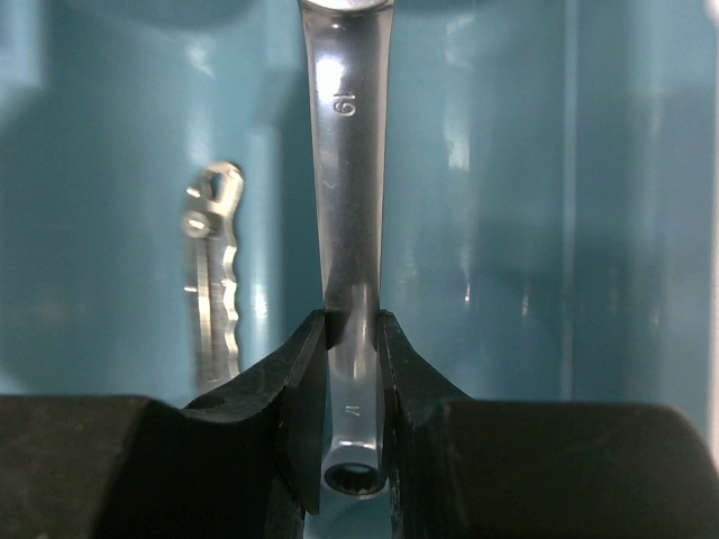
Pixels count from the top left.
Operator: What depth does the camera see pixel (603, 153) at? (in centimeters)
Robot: 14.1 centimeters
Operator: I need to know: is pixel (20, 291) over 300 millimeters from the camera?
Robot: No
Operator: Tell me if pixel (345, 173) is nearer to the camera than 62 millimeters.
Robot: No
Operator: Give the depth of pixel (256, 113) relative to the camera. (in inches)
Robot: 6.2 inches
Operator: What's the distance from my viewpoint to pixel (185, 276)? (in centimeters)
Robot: 22.1 centimeters
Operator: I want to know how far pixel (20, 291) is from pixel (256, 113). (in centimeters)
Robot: 12.9 centimeters
